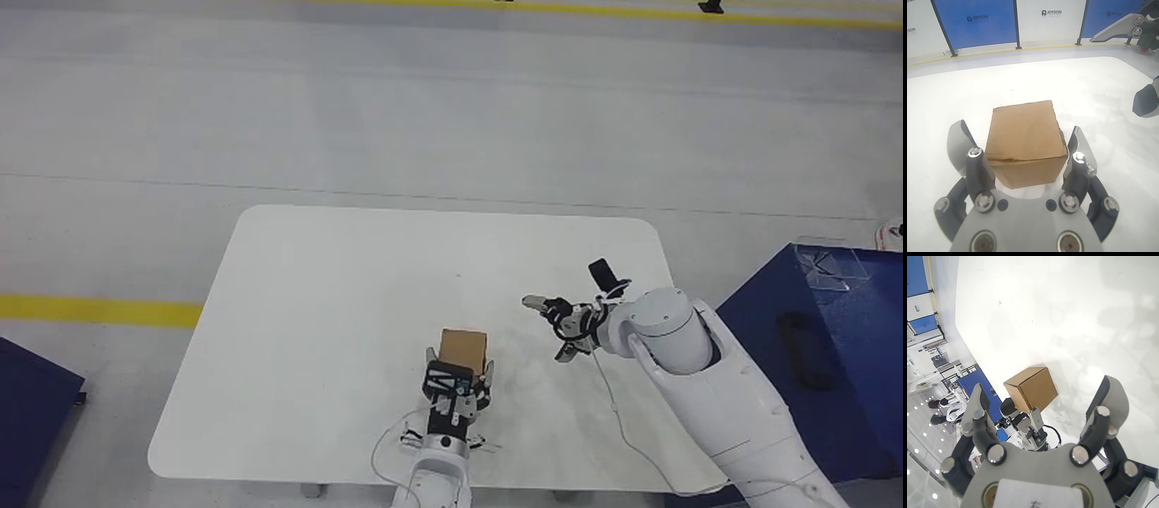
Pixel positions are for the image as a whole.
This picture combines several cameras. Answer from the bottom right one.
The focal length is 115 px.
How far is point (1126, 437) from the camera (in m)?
0.21
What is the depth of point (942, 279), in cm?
223.0
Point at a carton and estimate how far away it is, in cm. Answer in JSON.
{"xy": [1033, 390], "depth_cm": 24.0}
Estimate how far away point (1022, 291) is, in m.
0.20
